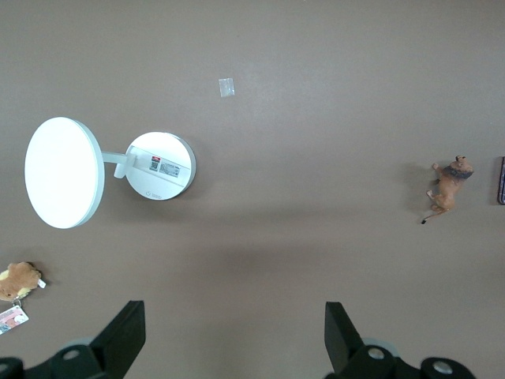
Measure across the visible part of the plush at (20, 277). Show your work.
Physical size ~ 6.5 cm
Edge pixels: (20, 263), (20, 298)
Size in the image = 298 - 263 = 35 px
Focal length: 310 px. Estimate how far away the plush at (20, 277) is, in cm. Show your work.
Depth = focal length * physical size / size in the image = 310 * 6.5 / 35 = 57.6 cm
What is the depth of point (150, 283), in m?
0.595
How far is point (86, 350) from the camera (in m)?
0.107
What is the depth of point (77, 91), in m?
0.540
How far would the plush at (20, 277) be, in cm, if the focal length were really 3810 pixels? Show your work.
Depth = focal length * physical size / size in the image = 3810 * 6.5 / 35 = 707.6 cm
